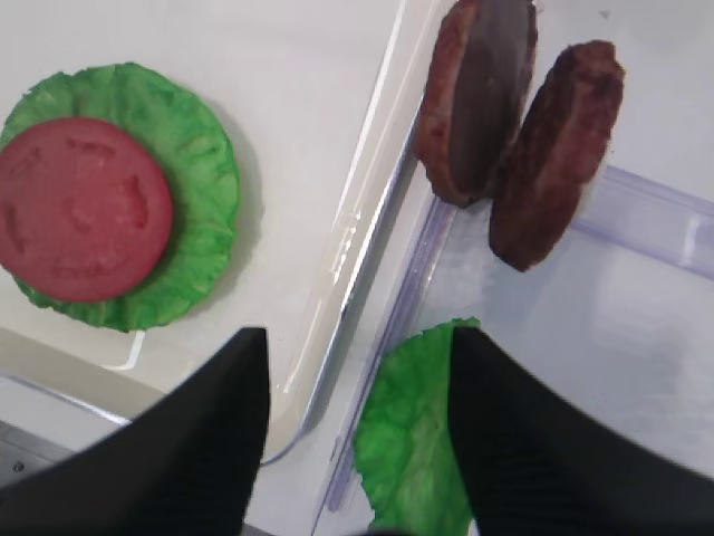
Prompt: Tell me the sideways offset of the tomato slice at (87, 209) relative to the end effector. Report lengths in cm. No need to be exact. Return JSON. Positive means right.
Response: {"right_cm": -12}

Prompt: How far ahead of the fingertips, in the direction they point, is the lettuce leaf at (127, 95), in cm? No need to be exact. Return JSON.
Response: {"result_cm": 16}

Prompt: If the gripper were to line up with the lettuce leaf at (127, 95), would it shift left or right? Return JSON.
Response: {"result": "left"}

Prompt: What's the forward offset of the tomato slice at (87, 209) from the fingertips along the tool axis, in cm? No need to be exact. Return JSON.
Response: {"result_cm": 13}

